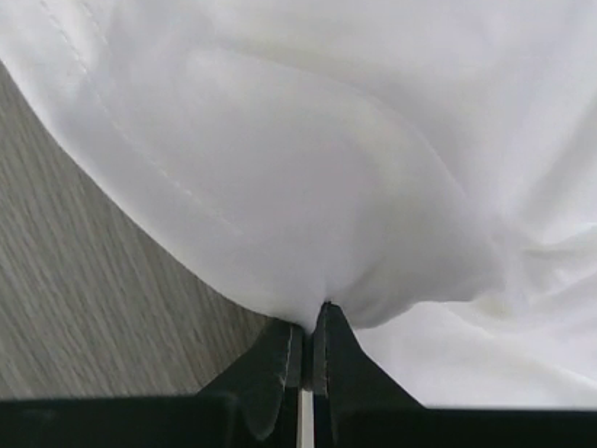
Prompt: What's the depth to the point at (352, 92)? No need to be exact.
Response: Around 0.15m.

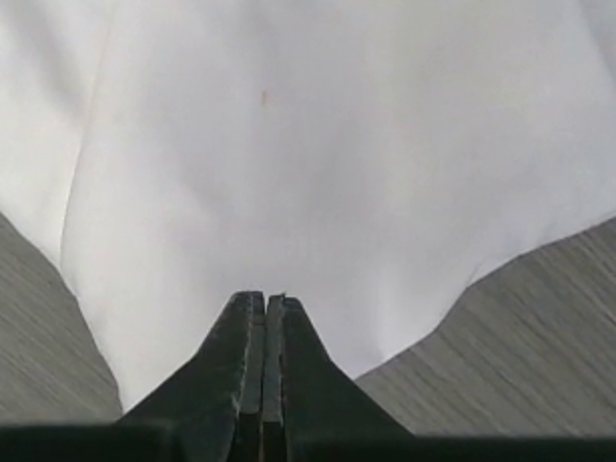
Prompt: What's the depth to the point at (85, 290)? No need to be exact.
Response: Around 0.18m.

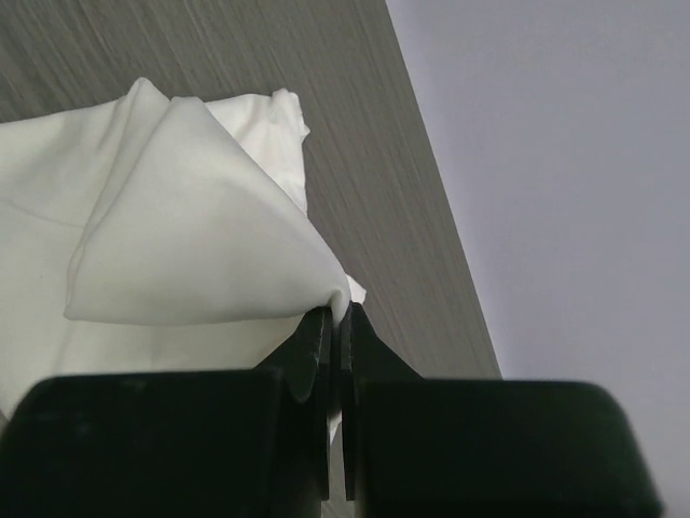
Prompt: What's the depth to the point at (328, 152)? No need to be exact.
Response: Around 0.35m.

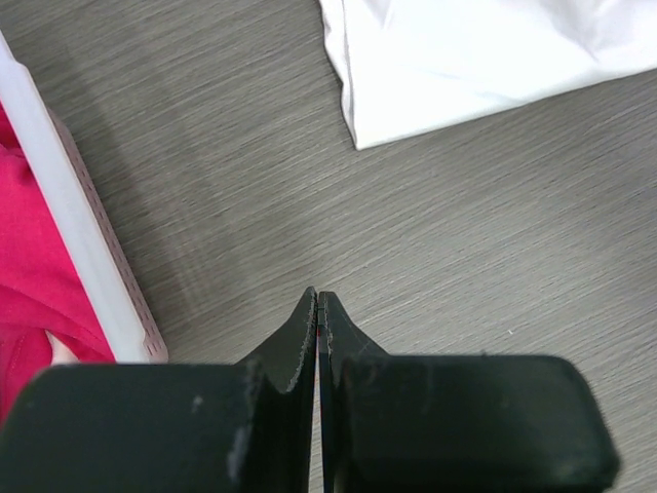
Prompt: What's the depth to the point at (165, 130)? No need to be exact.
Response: Around 0.29m.

